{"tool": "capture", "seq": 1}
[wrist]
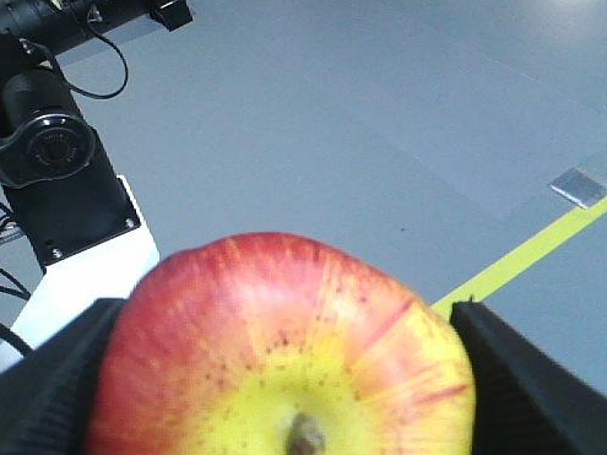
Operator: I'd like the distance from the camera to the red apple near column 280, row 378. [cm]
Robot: 10
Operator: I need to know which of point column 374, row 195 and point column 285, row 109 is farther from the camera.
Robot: point column 285, row 109
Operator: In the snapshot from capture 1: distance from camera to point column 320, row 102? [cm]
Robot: 200
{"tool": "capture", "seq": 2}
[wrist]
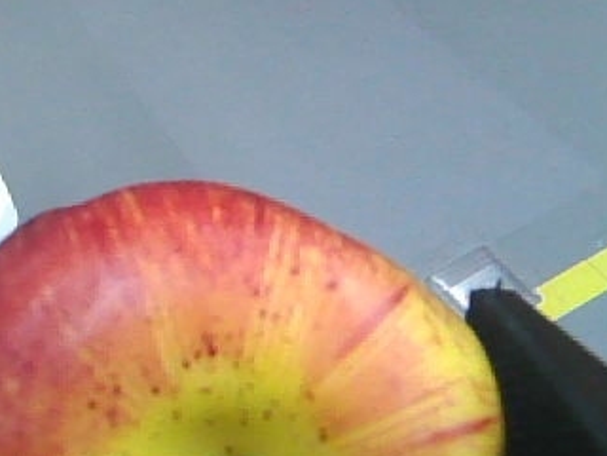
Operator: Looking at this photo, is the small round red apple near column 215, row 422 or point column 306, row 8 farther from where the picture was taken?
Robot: point column 306, row 8
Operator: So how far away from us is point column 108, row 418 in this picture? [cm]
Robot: 10
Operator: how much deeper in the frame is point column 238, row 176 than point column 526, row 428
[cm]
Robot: 150
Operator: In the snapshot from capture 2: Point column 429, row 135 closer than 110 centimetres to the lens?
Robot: no
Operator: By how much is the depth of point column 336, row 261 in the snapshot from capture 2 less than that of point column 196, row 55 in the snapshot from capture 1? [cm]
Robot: 216
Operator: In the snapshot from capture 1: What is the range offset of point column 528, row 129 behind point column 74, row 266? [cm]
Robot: 128
